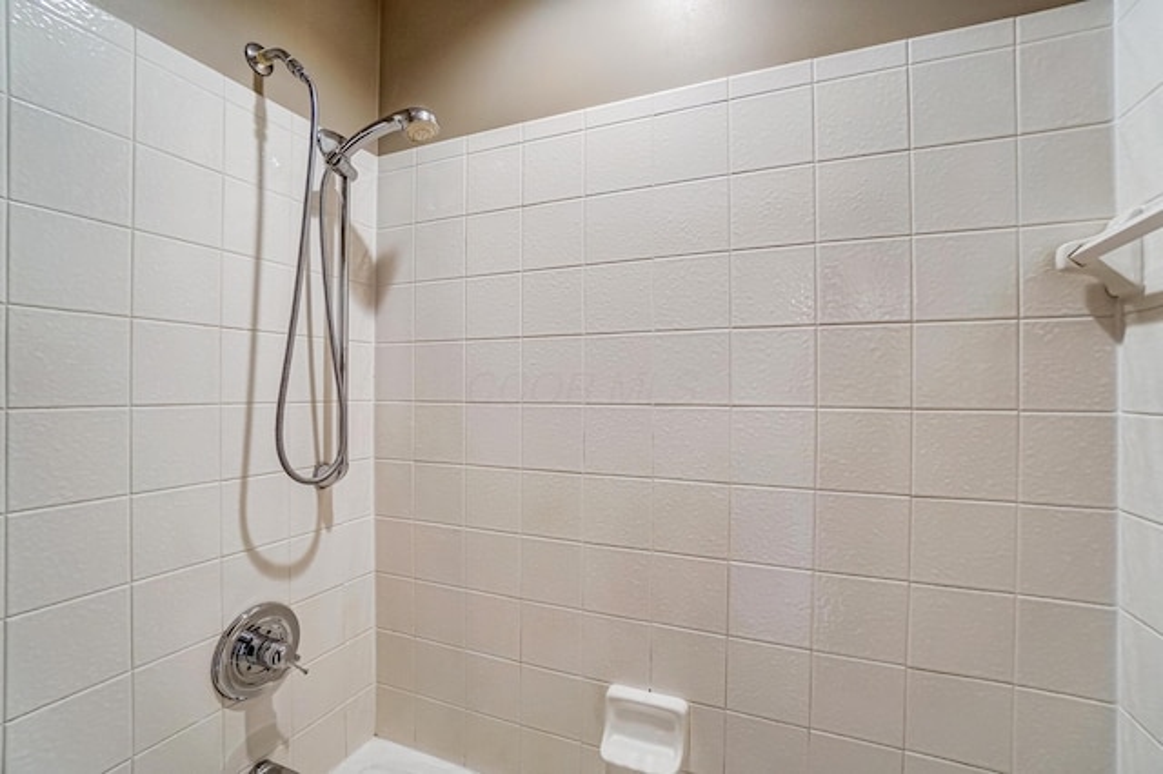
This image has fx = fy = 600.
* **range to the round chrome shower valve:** 100.4cm
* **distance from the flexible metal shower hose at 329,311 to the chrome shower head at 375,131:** 33.0cm
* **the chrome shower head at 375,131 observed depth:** 105.2cm
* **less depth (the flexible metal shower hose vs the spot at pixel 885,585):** The spot at pixel 885,585
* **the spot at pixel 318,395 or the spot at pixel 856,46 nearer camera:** The spot at pixel 856,46
